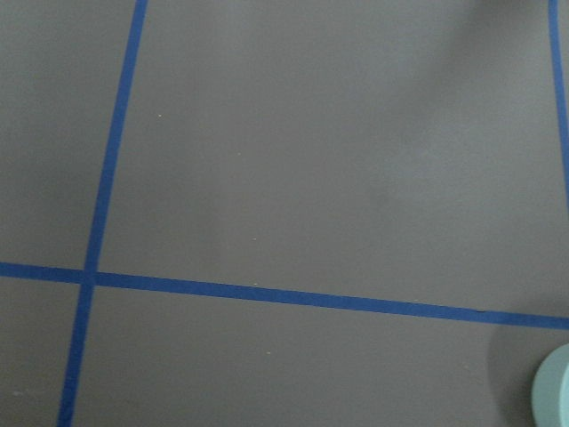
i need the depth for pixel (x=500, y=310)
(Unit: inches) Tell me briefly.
Along the camera's viewing axis, pixel (x=500, y=310) is 12.8 inches out.
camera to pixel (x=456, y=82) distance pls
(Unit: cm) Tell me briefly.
The range from the camera to pixel (x=456, y=82) is 37.1 centimeters.
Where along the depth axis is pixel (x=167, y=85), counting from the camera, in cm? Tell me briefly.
Looking through the camera, pixel (x=167, y=85) is about 35.2 centimeters away.
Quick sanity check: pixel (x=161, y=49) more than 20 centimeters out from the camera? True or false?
True
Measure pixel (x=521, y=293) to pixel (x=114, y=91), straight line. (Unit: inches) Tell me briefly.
A straight line from pixel (x=521, y=293) to pixel (x=114, y=91) would be 14.7 inches long.
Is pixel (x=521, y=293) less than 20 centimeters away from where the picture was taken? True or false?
False
